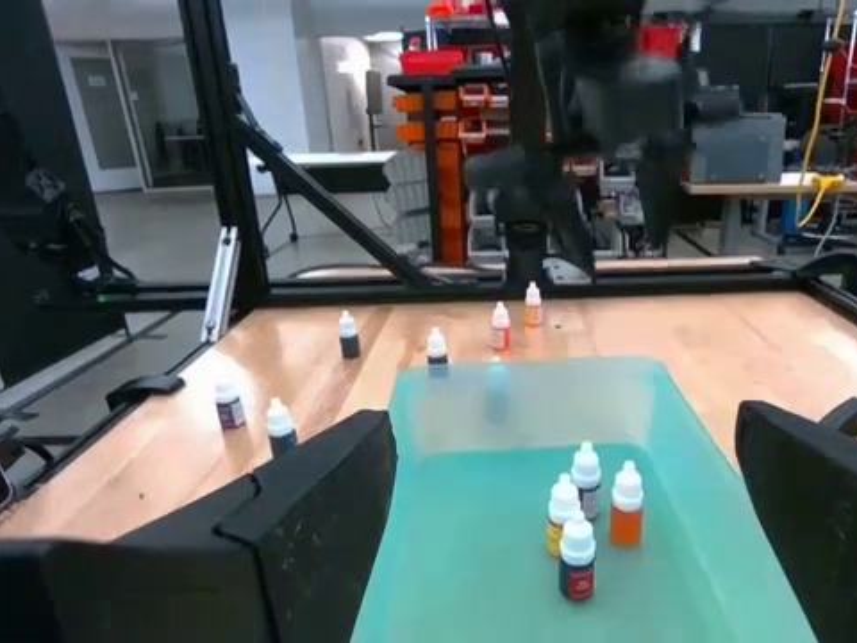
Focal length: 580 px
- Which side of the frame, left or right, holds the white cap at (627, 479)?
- right
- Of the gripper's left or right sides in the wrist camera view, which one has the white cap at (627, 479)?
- right
